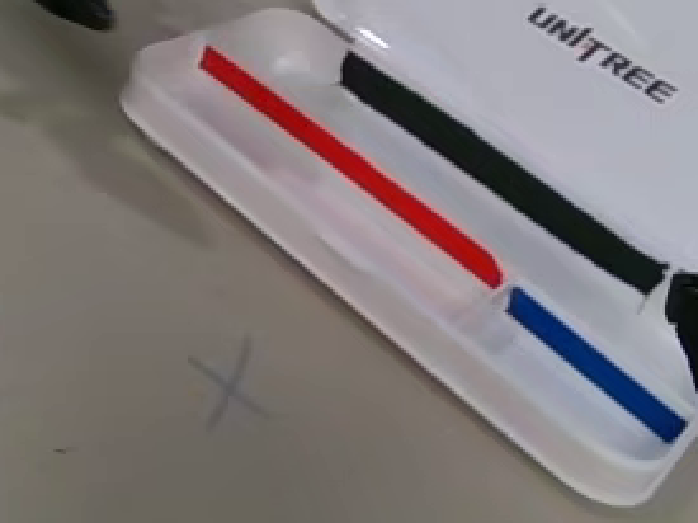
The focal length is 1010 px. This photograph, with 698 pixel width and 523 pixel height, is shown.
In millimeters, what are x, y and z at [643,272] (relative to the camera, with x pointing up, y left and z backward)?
(-3, -82, -291)

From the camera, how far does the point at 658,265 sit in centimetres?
28.9

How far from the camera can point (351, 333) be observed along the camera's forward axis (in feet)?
0.960

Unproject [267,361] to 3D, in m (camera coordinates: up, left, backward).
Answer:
(-0.027, 0.023, -0.275)

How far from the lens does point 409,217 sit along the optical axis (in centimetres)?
31.8

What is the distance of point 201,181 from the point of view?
32.5 centimetres

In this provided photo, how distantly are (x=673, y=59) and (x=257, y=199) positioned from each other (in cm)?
12.8

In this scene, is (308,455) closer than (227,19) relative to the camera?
Yes

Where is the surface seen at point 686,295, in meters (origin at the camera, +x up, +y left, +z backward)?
(-0.003, -0.033, -0.103)

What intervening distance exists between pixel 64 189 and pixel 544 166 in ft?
0.481

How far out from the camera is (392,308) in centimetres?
29.3

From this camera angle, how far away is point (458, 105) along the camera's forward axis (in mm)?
323

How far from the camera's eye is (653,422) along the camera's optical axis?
0.271 metres

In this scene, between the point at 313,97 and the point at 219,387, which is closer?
the point at 219,387

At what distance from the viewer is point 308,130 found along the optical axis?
0.337m

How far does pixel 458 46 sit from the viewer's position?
1.069 ft

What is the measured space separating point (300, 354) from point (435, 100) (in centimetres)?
10.0

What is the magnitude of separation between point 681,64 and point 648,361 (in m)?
0.084

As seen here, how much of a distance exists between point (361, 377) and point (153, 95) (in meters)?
0.117

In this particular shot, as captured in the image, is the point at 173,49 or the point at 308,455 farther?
the point at 173,49

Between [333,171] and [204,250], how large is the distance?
56 mm
